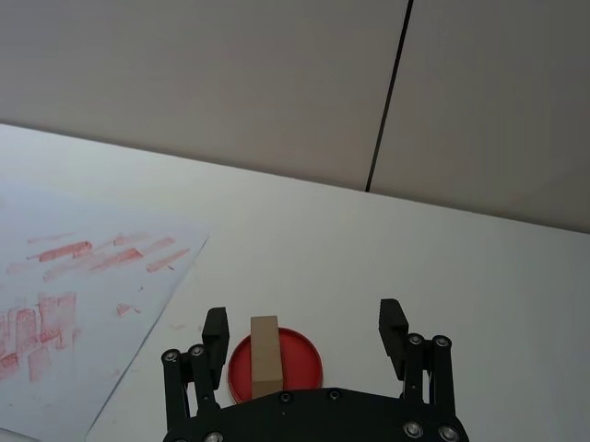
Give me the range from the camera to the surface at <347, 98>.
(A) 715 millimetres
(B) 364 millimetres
B
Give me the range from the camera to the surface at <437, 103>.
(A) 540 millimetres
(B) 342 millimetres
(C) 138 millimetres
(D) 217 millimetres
B
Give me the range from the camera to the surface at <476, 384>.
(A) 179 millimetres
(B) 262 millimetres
B
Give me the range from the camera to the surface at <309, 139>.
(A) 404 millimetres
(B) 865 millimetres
A
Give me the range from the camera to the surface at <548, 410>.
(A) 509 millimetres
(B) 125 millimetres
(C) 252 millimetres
C
